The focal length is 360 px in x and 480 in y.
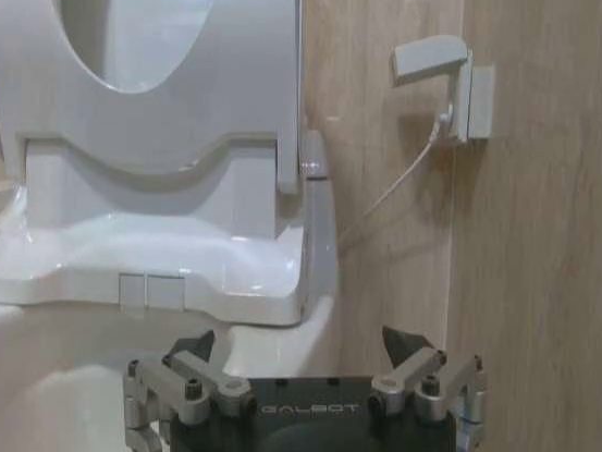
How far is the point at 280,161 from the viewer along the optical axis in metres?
0.391

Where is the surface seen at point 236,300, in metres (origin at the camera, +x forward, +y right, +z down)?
(0.384, -0.072, 0.062)

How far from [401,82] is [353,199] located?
0.673 ft

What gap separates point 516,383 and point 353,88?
481mm

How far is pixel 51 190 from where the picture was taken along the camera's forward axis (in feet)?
1.418

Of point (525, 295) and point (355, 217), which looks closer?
point (525, 295)

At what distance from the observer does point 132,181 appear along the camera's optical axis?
0.430m

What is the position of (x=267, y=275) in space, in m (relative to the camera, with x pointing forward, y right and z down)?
(0.389, -0.039, 0.041)

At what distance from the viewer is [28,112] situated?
0.411 meters

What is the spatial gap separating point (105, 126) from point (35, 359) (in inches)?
9.31

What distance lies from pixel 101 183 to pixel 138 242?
8.3 centimetres

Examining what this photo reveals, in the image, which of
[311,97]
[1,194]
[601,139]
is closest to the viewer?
[601,139]

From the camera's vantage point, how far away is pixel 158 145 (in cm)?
40.3

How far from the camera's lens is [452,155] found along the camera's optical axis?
718 millimetres

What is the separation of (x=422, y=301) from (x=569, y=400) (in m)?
0.376

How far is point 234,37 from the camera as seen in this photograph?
0.369 meters

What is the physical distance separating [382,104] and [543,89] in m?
0.315

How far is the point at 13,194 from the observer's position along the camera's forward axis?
18.35 inches

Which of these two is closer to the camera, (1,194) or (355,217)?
(1,194)

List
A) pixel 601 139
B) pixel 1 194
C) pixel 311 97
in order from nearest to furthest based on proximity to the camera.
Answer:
pixel 601 139 < pixel 1 194 < pixel 311 97

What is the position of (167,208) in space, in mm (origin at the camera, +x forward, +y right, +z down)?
(427, -168, -16)

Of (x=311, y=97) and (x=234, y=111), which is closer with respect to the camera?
(x=234, y=111)

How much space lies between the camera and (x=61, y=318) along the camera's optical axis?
1.361ft
